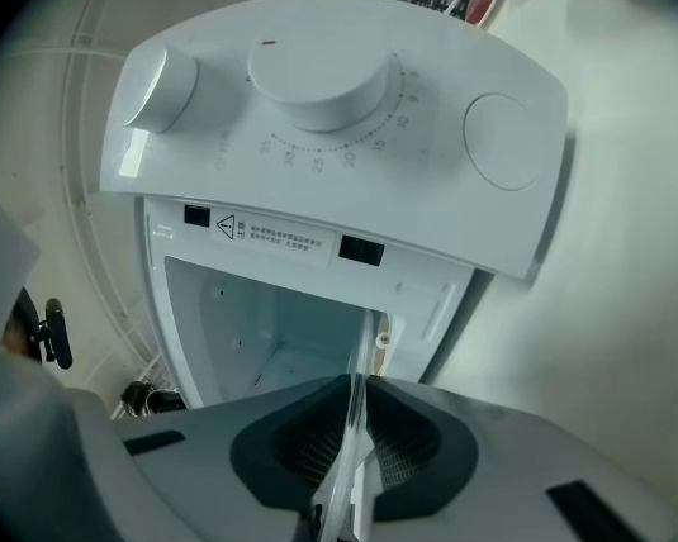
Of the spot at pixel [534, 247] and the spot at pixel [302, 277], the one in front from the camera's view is the spot at pixel [534, 247].
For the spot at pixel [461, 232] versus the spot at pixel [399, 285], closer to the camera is the spot at pixel [461, 232].
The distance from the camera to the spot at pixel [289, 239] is 10 cm.
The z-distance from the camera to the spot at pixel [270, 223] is 10 cm.
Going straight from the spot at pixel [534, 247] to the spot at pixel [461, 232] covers 3 cm.
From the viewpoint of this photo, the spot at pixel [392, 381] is 9 cm away.
